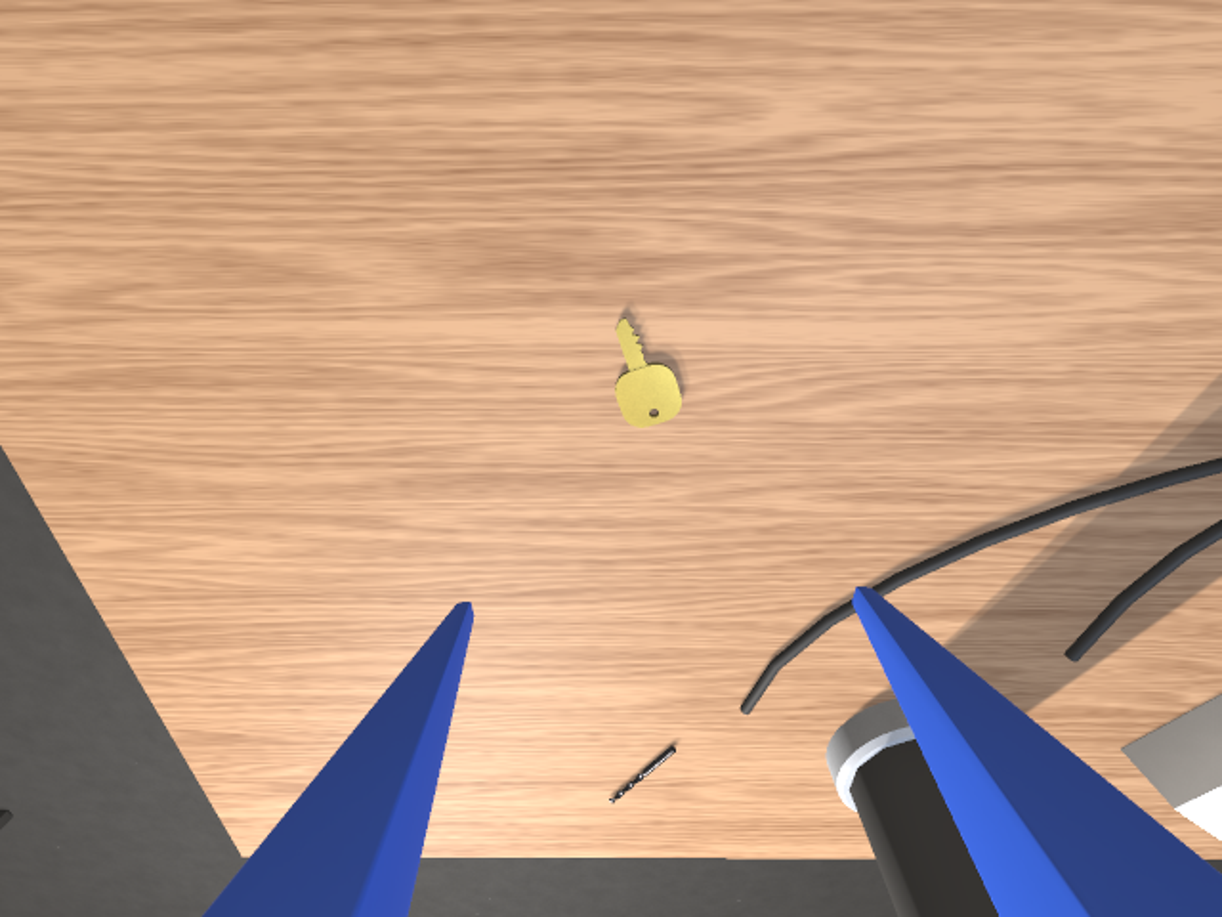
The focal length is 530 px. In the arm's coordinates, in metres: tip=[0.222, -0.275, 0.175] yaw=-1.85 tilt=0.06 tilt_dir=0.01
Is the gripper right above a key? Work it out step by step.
Key: at (644, 384)
Where the gripper would land: (640, 417)
Offset right in the image ≈ 0.001 m
Offset up in the image ≈ 0.013 m
Image right, in the arm's axes = (cos(yaw), sin(yaw)) = (cos(-1.85), sin(-1.85)) = (-0.276, -0.961)
Image up, in the arm's axes = (-sin(yaw), cos(yaw)) = (0.961, -0.276)
Move = offset right × image right + offset up × image up = 0.001 × (-0.276, -0.961) + 0.013 × (0.961, -0.276) = (0.012, -0.005) m
New position = tip + move = (0.222, -0.275) + (0.012, -0.005) = (0.234, -0.280) m
Length of the move = √(0.012² + (-0.005)²) = 0.013 m
Lined up (within 0.02 m)? 0.013 < 0.02, so yes
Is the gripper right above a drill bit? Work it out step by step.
Drill bit: at (646, 772)
Where the gripper would land: (640, 417)
Offset right in the image ≈ 0.000 m
Offset up in the image ≈ -0.234 m
Image right, in the arm's axes = (cos(yaw), sin(yaw)) = (cos(-1.85), sin(-1.85)) = (-0.276, -0.961)
Image up, in the arm's axes = (-sin(yaw), cos(yaw)) = (0.961, -0.276)
Move = offset right × image right + offset up × image up = 0.000 × (-0.276, -0.961) + (-0.234) × (0.961, -0.276) = (-0.225, 0.065) m
New position = tip + move = (0.222, -0.275) + (-0.225, 0.065) = (-0.003, -0.210) m
Length of the move = √((-0.225)² + 0.065²) = 0.234 m
Lined up (within 0.02 m)? 0.234 ≥ 0.02, so no
